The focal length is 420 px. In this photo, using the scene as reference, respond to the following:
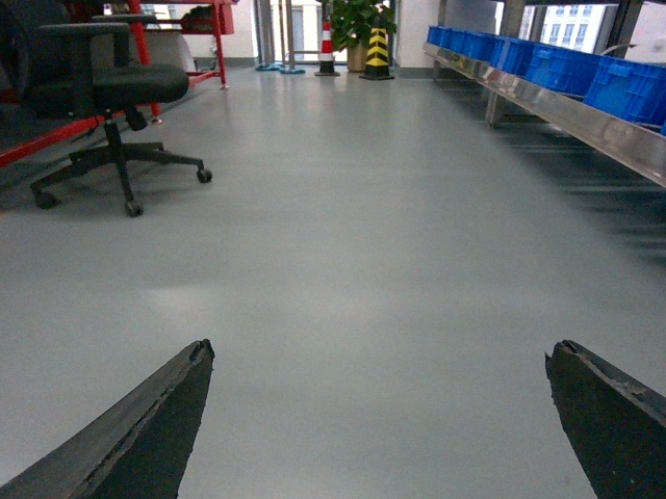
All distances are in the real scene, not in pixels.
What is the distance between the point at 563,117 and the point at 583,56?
0.268 metres

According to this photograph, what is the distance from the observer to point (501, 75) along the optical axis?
2059 mm

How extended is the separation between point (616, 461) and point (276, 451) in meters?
0.711

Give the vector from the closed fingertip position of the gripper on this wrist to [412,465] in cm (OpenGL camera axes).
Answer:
(11.2, -31.8, -58.2)

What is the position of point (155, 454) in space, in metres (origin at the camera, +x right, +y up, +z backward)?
(-0.034, -0.037, -0.078)

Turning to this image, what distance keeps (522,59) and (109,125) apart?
182.0cm

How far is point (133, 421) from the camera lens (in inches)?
2.86

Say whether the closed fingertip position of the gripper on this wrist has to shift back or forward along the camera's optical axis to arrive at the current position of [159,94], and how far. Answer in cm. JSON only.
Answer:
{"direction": "forward", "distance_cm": 132.5}

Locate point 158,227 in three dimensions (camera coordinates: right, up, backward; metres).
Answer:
(-0.616, 0.110, -1.421)

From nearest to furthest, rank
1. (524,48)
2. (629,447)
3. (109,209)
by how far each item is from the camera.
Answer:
1. (629,447)
2. (109,209)
3. (524,48)

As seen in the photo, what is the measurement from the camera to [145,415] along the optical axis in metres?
0.075

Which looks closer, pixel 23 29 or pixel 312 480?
pixel 312 480

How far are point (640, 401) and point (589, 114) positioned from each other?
1.534 m

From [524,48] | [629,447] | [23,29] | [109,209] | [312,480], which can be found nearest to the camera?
[629,447]

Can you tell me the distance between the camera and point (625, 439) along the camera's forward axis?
0.246 ft

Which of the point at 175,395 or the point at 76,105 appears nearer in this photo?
the point at 175,395

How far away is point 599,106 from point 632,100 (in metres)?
0.146

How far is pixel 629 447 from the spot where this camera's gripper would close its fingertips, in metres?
0.052

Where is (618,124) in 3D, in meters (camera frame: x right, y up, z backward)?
(0.803, 0.389, -1.184)

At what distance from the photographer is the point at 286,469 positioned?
2.229 feet

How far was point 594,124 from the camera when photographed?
1.295 m

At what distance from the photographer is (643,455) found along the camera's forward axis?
0.234 ft

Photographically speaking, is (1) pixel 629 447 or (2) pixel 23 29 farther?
(2) pixel 23 29

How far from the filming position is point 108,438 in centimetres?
6.9

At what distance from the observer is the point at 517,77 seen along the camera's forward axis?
1868 mm

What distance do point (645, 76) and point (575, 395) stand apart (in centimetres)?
147.2

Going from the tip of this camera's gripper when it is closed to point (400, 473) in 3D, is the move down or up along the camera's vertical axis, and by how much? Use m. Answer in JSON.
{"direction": "down", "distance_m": 0.325}
